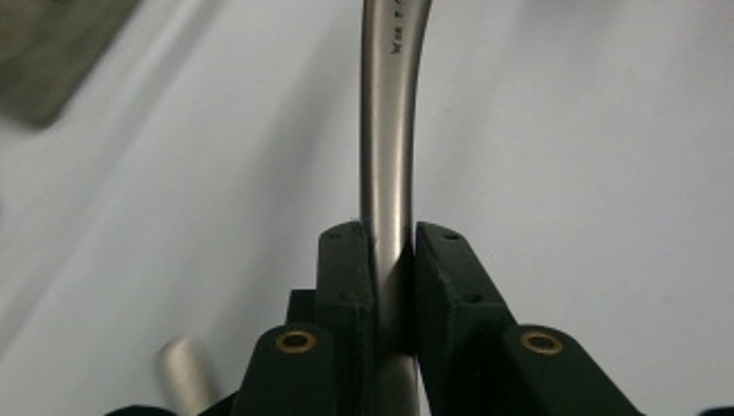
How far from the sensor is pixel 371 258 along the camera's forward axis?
0.309 feet

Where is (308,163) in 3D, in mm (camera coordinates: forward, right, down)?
(189, -23, -17)

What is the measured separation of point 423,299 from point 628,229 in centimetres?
13.2

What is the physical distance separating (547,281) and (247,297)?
0.350ft

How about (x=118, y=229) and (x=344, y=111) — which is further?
(x=344, y=111)

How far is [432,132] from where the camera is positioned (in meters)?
0.197

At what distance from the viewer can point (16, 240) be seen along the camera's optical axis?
0.169 m

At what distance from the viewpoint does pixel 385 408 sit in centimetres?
9.0

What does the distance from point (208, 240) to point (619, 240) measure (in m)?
0.151

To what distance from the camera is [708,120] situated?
208 mm

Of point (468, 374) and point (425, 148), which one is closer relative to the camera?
point (468, 374)

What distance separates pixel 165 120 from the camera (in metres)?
0.191

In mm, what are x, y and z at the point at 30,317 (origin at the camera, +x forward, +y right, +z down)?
(159, -115, 37)

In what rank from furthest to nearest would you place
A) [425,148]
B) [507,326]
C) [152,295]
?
[425,148] > [152,295] > [507,326]

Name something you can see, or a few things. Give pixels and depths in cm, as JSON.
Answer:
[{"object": "metal utensil handle", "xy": [387, 166], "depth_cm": 9.5}]

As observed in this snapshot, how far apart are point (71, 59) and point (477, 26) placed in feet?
0.542

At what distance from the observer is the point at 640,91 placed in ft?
0.695

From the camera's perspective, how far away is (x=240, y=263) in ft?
0.563
